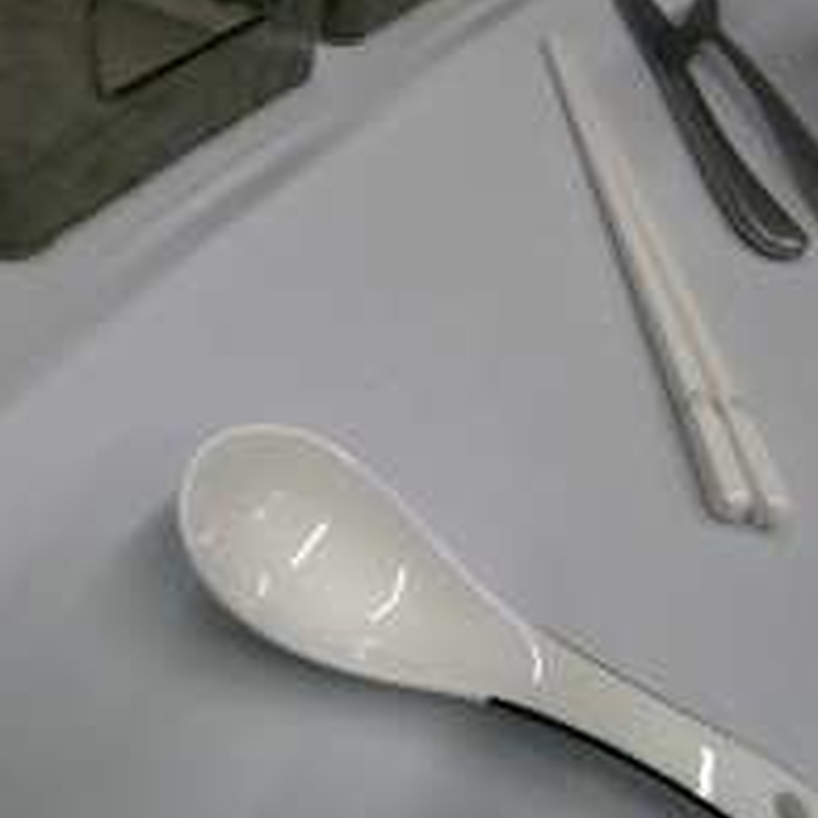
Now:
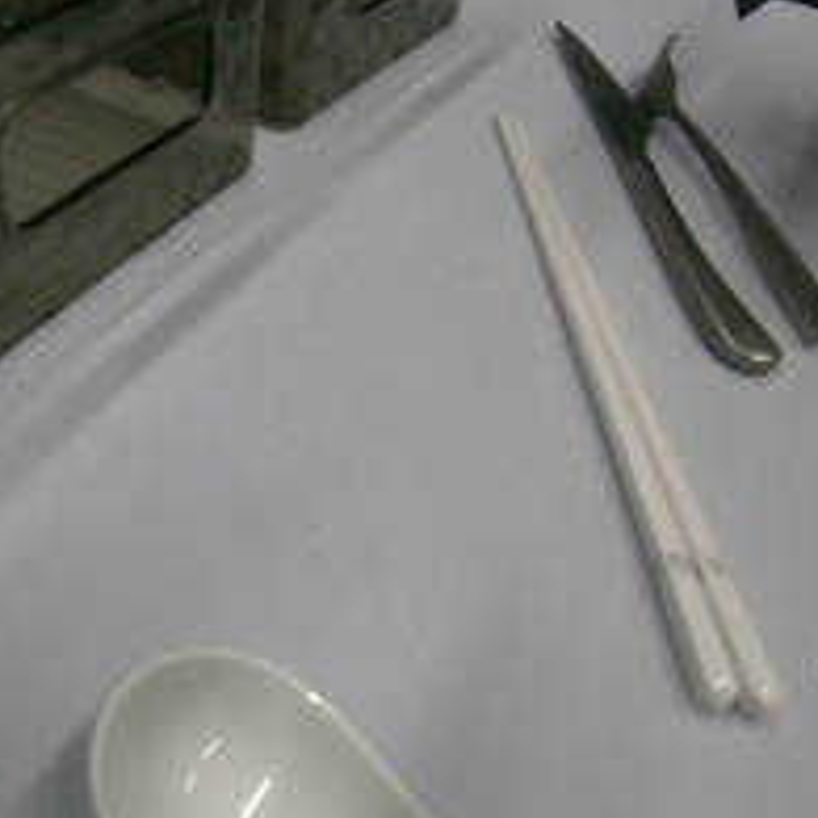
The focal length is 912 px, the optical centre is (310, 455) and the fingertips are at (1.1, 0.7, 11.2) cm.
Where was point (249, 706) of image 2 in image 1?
[310, 469]
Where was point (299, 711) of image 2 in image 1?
[354, 474]
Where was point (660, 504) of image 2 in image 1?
[687, 356]
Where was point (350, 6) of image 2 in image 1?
out of view
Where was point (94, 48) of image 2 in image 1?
out of view
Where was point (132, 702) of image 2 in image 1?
[213, 455]
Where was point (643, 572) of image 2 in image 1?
[669, 409]
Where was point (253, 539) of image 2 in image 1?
[313, 367]
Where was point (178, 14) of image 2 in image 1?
out of view
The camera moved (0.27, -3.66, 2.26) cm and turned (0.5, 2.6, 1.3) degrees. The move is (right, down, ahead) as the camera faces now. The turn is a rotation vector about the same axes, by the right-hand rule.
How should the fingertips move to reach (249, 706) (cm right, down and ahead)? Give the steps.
In image 1: (310, 469)
Lens distortion: small
Corrected for the turn = (310, 469) rotated by (-0.5, -2.6, -1.3) degrees = (269, 477)
Parallax in y = 477 - 706 = -229 px
Pixels from centre = 477 - 455 = 22 px
Depth = (focal length * move down - pixels from centre * move ahead) / parallax = (912 * (-3.66) - 22 * 2.26) / (-229) = (-3337.92 - 49.72) / (-229) = -3387.64 / (-229) = 14.8 cm
Right of the camera = (x - centre x) * depth / focal length = (249 - 310) * 14.8 / 912 = -1.0 cm
Down from the camera = (y - centre y) * depth / focal length = (706 - 455) * 14.8 / 912 = 4.1 cm
From the fingertips = (right, down, depth) - fingertips = (-1.0, 4.1, 14.8) - (1.1, 0.7, 11.2) = (-2.1, 3.4, 3.6) cm
Is that point where the fingertips would close? no
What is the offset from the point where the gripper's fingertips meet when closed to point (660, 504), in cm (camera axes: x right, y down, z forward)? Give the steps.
In image 1: (687, 356)
Lens distortion: small
Corrected for the turn = (687, 356) rotated by (-0.5, -2.6, -1.3) degrees = (637, 358)
Parallax in y = 358 - 504 = -146 px
Pixels from centre = 358 - 455 = -97 px
Depth = (focal length * move down - pixels from centre * move ahead) / parallax = (912 * (-3.66) - (-97) * 2.26) / (-146) = (-3337.92 - (-219.22)) / (-146) = -3118.7 / (-146) = 21.4 cm
Right of the camera = (x - centre x) * depth / focal length = (660 - 310) * 21.4 / 912 = 8.2 cm
Down from the camera = (y - centre y) * depth / focal length = (504 - 455) * 21.4 / 912 = 1.1 cm
From the fingertips = (right, down, depth) - fingertips = (8.2, 1.1, 21.4) - (1.1, 0.7, 11.2) = (7.1, 0.4, 10.2) cm
Is that point where the fingertips would close? no
